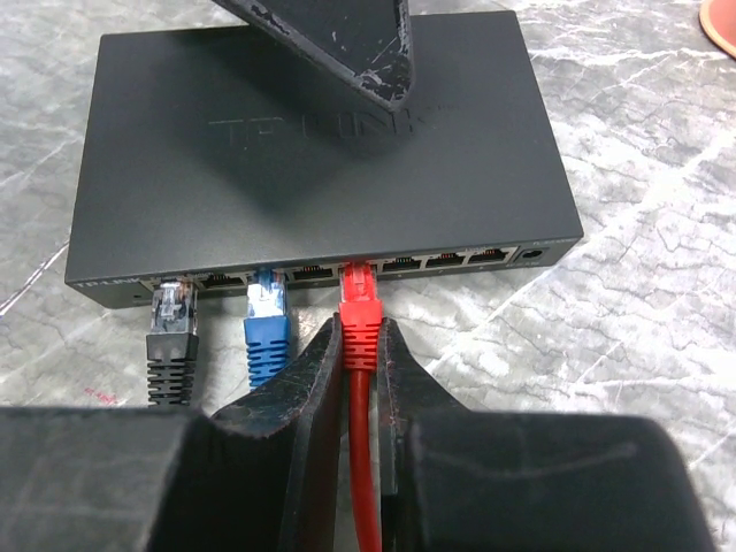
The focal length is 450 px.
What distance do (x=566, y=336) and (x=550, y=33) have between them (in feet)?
0.471

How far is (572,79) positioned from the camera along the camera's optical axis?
0.198 metres

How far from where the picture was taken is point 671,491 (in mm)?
30

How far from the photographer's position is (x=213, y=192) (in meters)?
0.144

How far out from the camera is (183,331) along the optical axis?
13.6cm

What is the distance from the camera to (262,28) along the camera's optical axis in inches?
4.04

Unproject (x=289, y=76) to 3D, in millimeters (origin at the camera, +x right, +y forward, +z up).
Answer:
(-31, 161, 70)

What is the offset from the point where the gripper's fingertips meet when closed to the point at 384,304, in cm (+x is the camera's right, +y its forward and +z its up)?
(0.8, 0.9, 0.8)

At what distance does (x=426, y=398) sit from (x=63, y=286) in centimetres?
14.2

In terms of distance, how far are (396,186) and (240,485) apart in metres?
0.110

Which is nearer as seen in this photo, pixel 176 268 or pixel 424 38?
pixel 176 268

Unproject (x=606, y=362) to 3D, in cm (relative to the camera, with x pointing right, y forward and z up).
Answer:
(7.8, 15.3, -3.0)

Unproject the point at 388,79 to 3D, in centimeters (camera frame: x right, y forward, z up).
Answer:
(0.3, 12.9, 5.5)

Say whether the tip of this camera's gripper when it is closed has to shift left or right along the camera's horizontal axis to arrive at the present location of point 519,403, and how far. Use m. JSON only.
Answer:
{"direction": "right", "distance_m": 0.052}

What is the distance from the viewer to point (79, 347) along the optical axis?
150 mm

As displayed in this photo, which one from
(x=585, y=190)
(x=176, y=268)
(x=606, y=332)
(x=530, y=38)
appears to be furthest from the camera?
(x=530, y=38)

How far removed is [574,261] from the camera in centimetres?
16.6

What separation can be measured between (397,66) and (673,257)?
124 mm

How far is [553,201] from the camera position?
14.6 cm

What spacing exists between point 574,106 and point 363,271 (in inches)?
4.87

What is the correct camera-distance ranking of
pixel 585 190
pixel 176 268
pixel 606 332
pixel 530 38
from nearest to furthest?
pixel 176 268
pixel 606 332
pixel 585 190
pixel 530 38

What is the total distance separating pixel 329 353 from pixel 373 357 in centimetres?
3.1

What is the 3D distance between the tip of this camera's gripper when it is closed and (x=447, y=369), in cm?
3.2

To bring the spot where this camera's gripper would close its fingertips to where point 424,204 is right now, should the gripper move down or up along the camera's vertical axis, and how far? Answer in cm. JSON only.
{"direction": "up", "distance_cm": 4.1}

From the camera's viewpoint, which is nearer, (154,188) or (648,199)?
(154,188)

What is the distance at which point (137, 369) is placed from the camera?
14.8 centimetres

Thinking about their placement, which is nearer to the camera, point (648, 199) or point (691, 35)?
point (648, 199)
